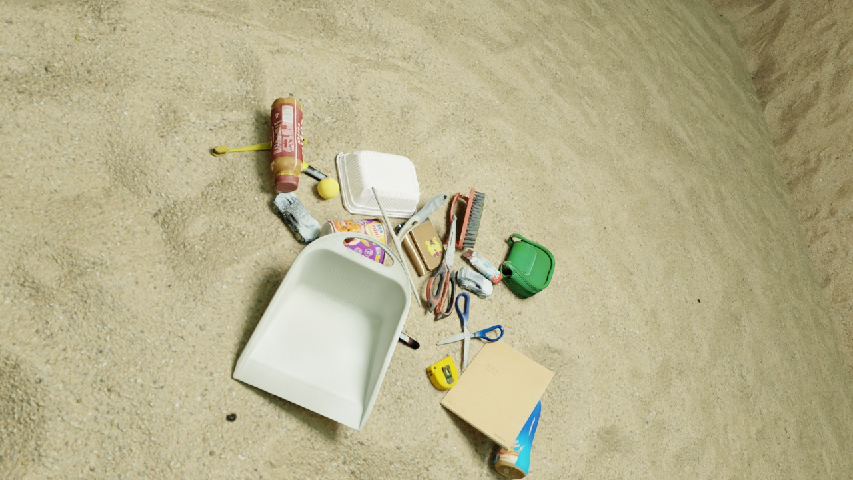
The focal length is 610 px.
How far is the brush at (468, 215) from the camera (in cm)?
132.9
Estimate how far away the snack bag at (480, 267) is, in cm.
132.0
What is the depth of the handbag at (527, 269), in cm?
137.7
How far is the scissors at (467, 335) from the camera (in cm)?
123.6
